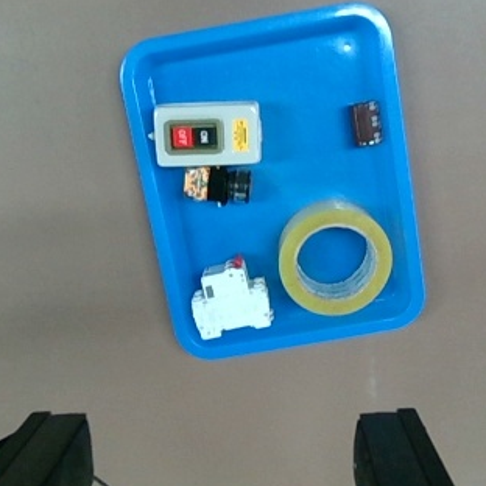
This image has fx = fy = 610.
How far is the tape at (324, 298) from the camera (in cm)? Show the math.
True size ≈ 11.7 cm
Edges: (335, 200), (335, 315)
Size in the image = 315 − 200 = 115 px
Depth = focal length × true size / size in the image = 610 × 11.7 / 115 = 62.1 cm
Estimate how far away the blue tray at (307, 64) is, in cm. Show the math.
True size ≈ 33.0 cm
Edges: (249, 22), (307, 343)
Size in the image = √((307 − 249)² + (343 − 22)²) = 326 px
Depth = focal length × true size / size in the image = 610 × 33.0 / 326 = 61.7 cm
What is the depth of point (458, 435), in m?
0.69
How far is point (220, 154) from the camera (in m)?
0.57
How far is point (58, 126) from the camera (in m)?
0.62
